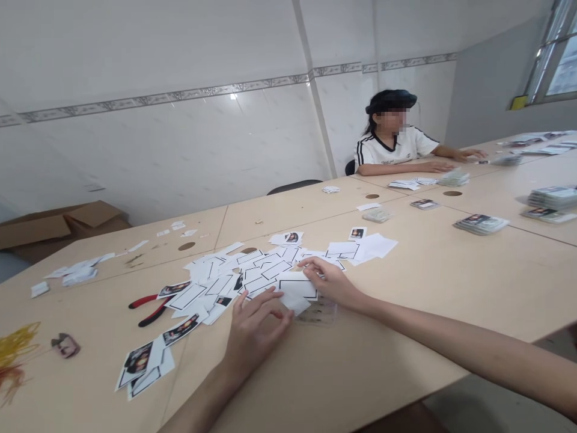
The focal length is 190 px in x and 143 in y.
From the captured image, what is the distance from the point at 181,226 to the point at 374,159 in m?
1.100

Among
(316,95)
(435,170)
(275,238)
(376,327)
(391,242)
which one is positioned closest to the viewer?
(376,327)

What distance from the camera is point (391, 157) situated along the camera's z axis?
3.485 feet

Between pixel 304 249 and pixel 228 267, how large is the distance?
0.652ft

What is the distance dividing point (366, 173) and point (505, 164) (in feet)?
1.909

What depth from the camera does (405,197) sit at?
63.7 cm

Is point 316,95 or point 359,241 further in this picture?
point 316,95

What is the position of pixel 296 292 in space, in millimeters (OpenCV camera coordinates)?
(15, 163, 310)

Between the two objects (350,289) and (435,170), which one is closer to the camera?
(350,289)

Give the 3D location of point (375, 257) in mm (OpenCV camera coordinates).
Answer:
(193, 120, 394)

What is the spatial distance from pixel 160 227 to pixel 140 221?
1.594m

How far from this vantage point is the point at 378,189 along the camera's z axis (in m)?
0.763

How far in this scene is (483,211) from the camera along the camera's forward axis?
447 mm

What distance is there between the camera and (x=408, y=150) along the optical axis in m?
1.065

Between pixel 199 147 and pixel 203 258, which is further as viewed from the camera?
pixel 199 147

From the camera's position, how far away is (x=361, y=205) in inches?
25.97

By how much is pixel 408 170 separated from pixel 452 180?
0.256 meters

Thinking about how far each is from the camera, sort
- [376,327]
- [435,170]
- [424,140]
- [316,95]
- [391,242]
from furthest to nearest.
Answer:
[316,95]
[424,140]
[435,170]
[391,242]
[376,327]

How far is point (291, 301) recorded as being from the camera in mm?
301

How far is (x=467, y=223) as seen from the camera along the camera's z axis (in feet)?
1.264

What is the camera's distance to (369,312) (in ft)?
0.790

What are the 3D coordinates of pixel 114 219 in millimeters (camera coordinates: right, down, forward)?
(-1714, 46, 2188)

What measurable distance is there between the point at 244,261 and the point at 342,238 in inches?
10.45
